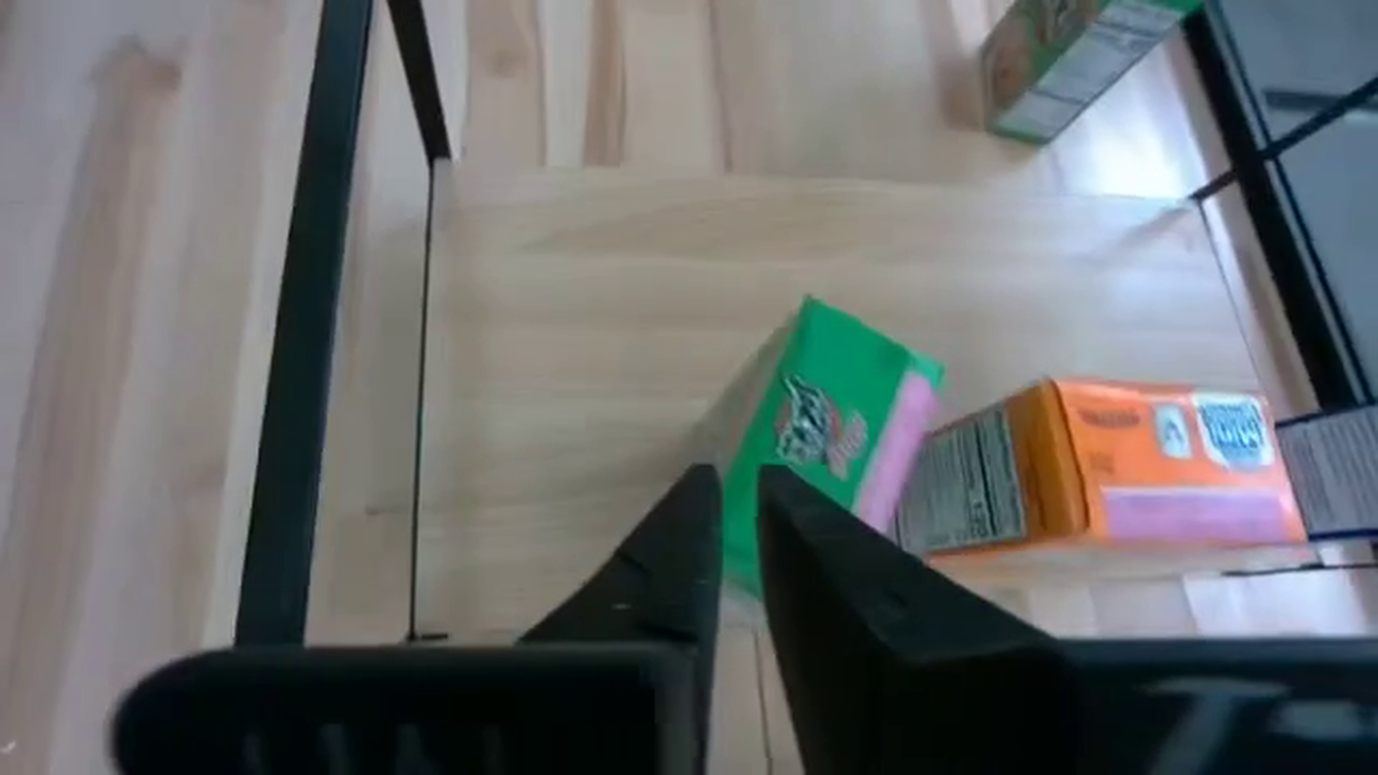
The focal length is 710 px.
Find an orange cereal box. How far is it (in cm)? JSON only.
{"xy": [1092, 463], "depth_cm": 17.5}
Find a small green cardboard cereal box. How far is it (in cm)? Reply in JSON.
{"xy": [1064, 44], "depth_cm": 37.1}
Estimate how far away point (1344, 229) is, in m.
0.449
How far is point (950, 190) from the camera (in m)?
0.356
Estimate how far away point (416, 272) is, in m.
0.332
